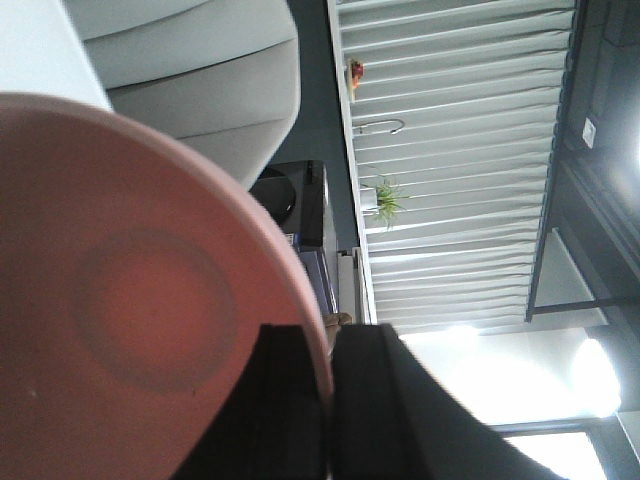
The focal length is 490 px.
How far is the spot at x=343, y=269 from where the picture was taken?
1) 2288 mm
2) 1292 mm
1) 2288 mm
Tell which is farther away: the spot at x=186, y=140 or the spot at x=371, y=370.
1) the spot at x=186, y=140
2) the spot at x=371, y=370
1) the spot at x=186, y=140
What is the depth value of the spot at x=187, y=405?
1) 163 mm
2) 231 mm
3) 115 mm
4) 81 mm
1) 163 mm
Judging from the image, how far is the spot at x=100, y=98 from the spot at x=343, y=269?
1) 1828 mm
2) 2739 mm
1) 1828 mm
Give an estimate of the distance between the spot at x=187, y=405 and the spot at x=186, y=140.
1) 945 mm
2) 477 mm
1) 945 mm
